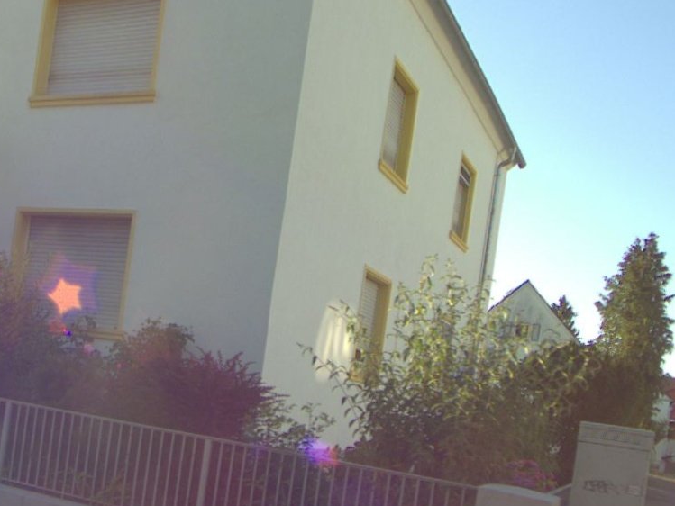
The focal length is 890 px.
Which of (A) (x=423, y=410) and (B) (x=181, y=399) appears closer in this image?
(A) (x=423, y=410)

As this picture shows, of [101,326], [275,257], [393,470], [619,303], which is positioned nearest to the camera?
[393,470]

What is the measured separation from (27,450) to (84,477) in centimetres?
60

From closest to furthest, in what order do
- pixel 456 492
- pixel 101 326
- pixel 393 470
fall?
pixel 456 492 → pixel 393 470 → pixel 101 326

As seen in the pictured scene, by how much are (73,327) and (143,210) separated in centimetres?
167

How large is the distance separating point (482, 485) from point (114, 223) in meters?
6.48

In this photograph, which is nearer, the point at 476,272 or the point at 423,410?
the point at 423,410

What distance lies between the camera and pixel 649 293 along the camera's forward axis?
5922 cm

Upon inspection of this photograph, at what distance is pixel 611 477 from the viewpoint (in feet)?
23.7

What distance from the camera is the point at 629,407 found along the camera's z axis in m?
17.3

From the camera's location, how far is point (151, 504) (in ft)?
24.0

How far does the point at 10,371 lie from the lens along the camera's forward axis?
8299mm

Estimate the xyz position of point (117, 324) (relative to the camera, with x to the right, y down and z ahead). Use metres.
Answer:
(-2.74, 0.83, 10.93)

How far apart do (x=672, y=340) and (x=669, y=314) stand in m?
1.75

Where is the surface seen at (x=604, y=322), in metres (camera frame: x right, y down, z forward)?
(16.51, 4.53, 61.34)

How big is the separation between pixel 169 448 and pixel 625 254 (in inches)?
2248

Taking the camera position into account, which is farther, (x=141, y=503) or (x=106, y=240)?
(x=106, y=240)

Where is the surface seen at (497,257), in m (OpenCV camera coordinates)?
(3.49, 0.17, 21.54)

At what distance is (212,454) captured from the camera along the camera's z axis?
7033 mm

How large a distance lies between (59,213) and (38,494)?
4.72 meters

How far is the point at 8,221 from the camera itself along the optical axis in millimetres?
11687

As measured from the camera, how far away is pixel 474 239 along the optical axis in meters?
19.3

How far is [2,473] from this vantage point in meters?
7.56
